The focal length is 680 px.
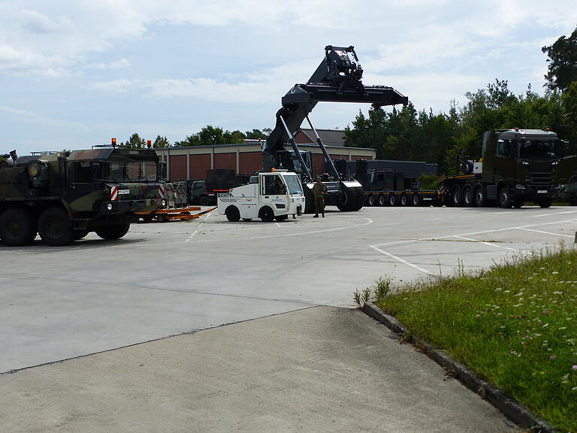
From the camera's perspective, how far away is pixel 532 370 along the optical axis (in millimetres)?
4746

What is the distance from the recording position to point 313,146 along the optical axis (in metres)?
75.5

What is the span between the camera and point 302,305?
8.70 meters

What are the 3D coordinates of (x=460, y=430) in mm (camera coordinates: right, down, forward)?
(1078, 1342, 4297)

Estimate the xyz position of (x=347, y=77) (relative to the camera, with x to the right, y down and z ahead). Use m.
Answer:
(2.95, -6.97, 34.22)

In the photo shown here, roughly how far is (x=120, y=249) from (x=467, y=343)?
1258 centimetres

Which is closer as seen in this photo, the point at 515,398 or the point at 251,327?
the point at 515,398

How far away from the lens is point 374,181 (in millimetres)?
49406

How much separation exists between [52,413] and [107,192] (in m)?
13.9

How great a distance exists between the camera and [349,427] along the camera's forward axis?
14.3 feet

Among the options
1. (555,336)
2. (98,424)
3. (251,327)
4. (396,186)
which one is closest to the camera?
(98,424)

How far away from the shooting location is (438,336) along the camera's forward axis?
243 inches

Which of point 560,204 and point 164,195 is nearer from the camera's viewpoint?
point 164,195

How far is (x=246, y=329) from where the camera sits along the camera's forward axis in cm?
732

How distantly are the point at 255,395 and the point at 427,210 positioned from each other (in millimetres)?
30198

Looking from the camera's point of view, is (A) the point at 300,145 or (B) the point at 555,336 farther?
(A) the point at 300,145

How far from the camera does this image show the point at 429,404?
4.81m

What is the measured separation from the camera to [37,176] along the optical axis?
1839 cm

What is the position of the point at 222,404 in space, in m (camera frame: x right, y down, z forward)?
(-0.47, 1.32, 4.83)

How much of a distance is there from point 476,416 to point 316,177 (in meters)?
29.7

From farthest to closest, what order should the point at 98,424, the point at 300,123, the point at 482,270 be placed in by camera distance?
the point at 300,123, the point at 482,270, the point at 98,424

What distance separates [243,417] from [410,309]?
127 inches

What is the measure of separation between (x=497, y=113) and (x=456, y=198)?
101ft
